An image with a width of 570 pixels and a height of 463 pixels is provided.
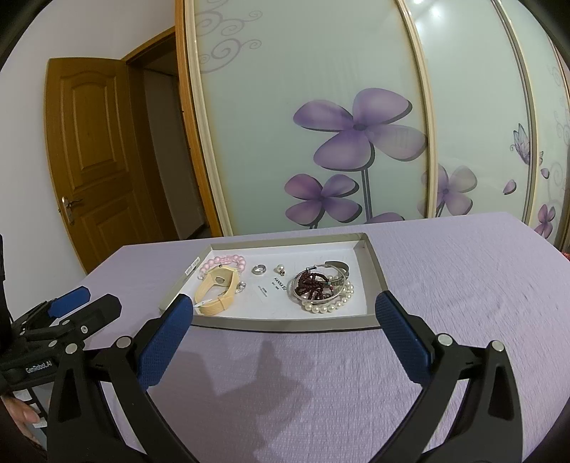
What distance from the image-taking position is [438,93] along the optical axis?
551 millimetres

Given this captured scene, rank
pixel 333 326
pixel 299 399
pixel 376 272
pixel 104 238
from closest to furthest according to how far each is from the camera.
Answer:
1. pixel 299 399
2. pixel 333 326
3. pixel 376 272
4. pixel 104 238

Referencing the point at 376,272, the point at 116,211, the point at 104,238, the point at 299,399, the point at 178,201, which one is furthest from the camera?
the point at 178,201

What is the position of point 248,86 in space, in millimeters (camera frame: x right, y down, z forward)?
(-126, -499, 631)

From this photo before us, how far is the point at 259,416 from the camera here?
14.0cm

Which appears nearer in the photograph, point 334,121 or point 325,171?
point 334,121

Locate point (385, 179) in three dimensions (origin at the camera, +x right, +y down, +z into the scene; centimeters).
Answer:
(36.0, -18.6, 71.8)

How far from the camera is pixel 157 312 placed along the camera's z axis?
0.930 feet

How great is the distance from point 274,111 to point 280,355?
706mm

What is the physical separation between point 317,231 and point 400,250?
178 millimetres

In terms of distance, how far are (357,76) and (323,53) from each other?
0.14 m

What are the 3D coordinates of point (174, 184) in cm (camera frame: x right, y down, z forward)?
(-113.6, -48.0, 202.1)

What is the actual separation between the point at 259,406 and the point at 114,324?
10.97 inches

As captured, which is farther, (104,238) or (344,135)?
(104,238)

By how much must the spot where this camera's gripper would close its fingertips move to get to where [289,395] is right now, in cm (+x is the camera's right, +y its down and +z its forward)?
(0.3, 11.2, 2.9)

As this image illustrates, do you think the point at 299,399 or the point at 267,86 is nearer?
the point at 299,399

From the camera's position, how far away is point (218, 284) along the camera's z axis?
325mm

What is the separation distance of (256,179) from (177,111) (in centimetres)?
213.2

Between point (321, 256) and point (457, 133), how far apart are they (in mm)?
796

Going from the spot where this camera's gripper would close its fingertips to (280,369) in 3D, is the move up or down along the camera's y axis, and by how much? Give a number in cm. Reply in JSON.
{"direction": "down", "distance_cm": 10.1}

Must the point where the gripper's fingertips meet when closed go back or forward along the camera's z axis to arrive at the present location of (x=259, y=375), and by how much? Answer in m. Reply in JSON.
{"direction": "forward", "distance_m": 0.053}

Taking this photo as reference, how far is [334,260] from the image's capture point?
349mm

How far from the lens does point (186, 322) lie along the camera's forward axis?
96 millimetres

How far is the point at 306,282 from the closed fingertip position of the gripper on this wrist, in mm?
156

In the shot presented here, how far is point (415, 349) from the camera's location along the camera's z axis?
0.210ft

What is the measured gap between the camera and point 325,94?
2.033 ft

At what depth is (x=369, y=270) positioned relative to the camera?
0.991ft
